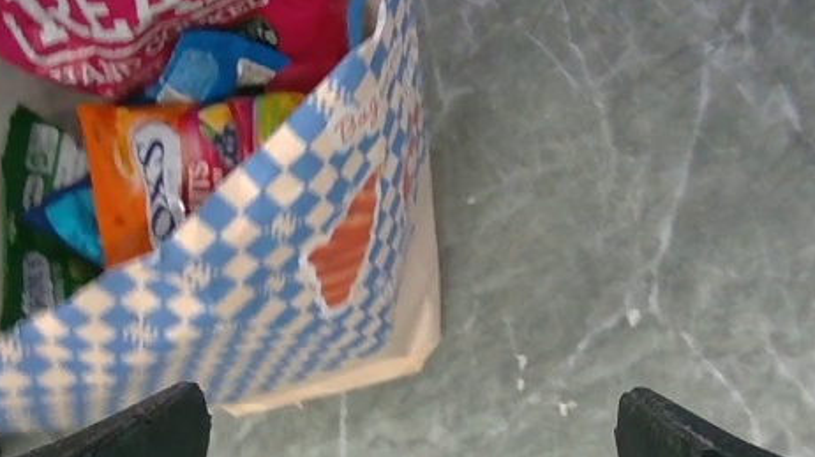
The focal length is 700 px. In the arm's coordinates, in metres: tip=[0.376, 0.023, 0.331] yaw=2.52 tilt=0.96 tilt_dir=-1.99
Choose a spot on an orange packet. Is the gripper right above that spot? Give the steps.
Orange packet: pixel (150, 177)
Spot straight below the gripper: (564, 366)
Error right in the picture ≈ -0.210 m
Error up in the picture ≈ 0.102 m
Picture right, in the arm's axes = (cos(yaw), sin(yaw)) = (cos(2.52), sin(2.52)) = (-0.813, 0.582)
Picture up, in the arm's axes = (-sin(yaw), cos(yaw)) = (-0.582, -0.813)
Move = error right × picture right + error up × picture up = -0.210 × (-0.813, 0.582) + 0.102 × (-0.582, -0.813) = (0.111, -0.205) m
Goal = tip + move = (0.376, 0.023) + (0.111, -0.205) = (0.487, -0.182) m
Distance to move = √(0.111² + (-0.205)²) = 0.233 m
Lined up (within 0.02 m)? 0.233 ≥ 0.02, so no
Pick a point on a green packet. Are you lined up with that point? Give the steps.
Green packet: pixel (29, 223)
Spot straight below the gripper: (564, 366)
Error right in the picture ≈ -0.293 m
Error up in the picture ≈ 0.081 m
Picture right, in the arm's axes = (cos(yaw), sin(yaw)) = (cos(2.52), sin(2.52)) = (-0.813, 0.582)
Picture up, in the arm's axes = (-sin(yaw), cos(yaw)) = (-0.582, -0.813)
Move = error right × picture right + error up × picture up = -0.293 × (-0.813, 0.582) + 0.081 × (-0.582, -0.813) = (0.191, -0.236) m
Goal = tip + move = (0.376, 0.023) + (0.191, -0.236) = (0.567, -0.213) m
Distance to move = √(0.191² + (-0.236)²) = 0.304 m
Lined up (within 0.02 m)? 0.304 ≥ 0.02, so no
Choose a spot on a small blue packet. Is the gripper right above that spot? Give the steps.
Small blue packet: pixel (212, 66)
Spot straight below the gripper: (564, 366)
Error right in the picture ≈ -0.173 m
Error up in the picture ≈ 0.161 m
Picture right, in the arm's axes = (cos(yaw), sin(yaw)) = (cos(2.52), sin(2.52)) = (-0.813, 0.582)
Picture up, in the arm's axes = (-sin(yaw), cos(yaw)) = (-0.582, -0.813)
Move = error right × picture right + error up × picture up = -0.173 × (-0.813, 0.582) + 0.161 × (-0.582, -0.813) = (0.047, -0.232) m
Goal = tip + move = (0.376, 0.023) + (0.047, -0.232) = (0.423, -0.209) m
Distance to move = √(0.047² + (-0.232)²) = 0.237 m
Lined up (within 0.02 m)? 0.237 ≥ 0.02, so no
